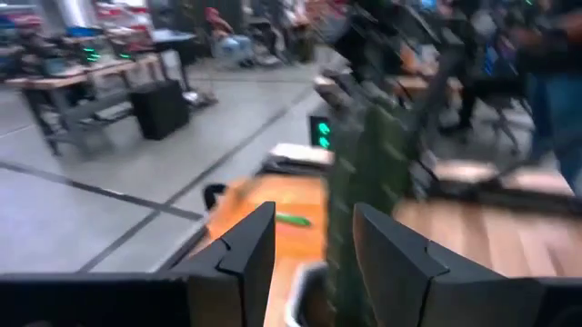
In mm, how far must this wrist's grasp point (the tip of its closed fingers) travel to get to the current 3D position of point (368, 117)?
124

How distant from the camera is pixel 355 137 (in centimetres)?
21.5

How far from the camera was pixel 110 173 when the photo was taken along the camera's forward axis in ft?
8.926

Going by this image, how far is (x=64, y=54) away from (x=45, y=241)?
1.654 meters

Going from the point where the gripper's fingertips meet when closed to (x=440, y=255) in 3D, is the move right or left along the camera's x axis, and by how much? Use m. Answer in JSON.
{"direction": "right", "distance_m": 0.024}

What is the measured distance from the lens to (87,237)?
1.940m

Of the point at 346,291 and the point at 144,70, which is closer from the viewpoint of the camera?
the point at 346,291

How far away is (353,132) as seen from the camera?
0.215 meters

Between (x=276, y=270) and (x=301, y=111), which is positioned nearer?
(x=276, y=270)

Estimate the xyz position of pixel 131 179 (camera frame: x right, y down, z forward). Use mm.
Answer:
(-1439, 119, 2608)

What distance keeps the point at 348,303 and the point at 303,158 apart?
2.034 feet

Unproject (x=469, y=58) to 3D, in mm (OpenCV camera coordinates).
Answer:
(242, -147, 400)

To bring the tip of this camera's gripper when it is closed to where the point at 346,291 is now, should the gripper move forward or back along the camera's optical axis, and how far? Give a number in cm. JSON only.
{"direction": "forward", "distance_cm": 16.2}

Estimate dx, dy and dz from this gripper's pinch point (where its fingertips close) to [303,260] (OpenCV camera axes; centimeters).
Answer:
(0.9, 15.8, 44.3)

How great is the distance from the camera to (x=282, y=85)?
16.285 feet

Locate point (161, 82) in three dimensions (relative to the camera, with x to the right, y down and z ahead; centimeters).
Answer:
(-155.7, -99.3, 346.6)

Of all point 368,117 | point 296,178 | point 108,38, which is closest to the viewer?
point 368,117

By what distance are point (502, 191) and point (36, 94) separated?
12.424ft

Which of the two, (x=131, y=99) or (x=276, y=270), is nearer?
(x=276, y=270)

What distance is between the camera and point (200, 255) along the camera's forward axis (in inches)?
2.56

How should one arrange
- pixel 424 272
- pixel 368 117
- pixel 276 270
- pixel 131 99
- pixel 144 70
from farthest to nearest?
pixel 144 70 → pixel 131 99 → pixel 276 270 → pixel 368 117 → pixel 424 272

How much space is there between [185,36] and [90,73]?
1.855 meters

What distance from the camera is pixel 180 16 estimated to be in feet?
13.604

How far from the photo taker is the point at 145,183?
8.276 feet

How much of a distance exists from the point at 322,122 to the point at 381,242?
2190 mm

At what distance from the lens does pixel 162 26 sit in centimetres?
406.0

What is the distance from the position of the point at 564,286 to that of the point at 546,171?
88.8 centimetres
